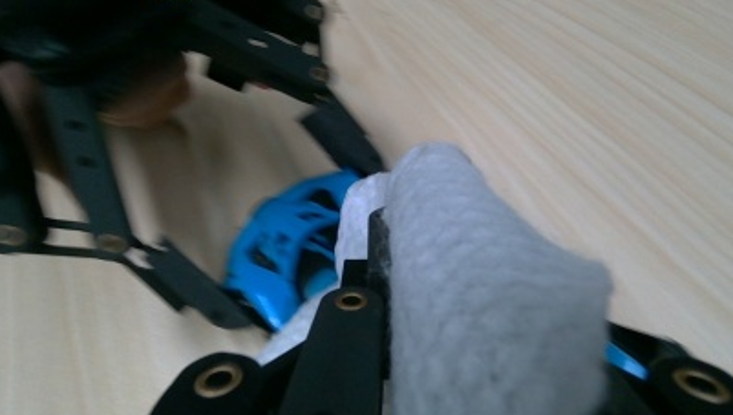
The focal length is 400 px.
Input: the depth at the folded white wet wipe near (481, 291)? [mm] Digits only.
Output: 66
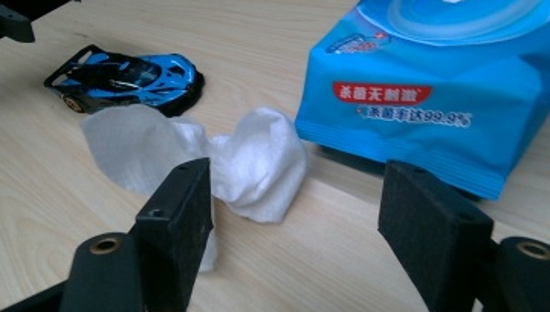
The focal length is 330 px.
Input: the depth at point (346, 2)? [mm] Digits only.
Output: 349
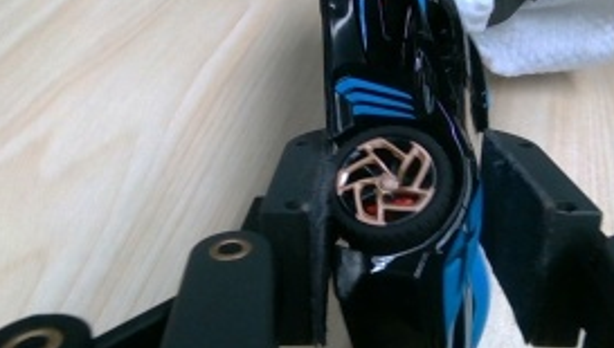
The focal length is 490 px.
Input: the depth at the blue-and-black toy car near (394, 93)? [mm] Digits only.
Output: 91
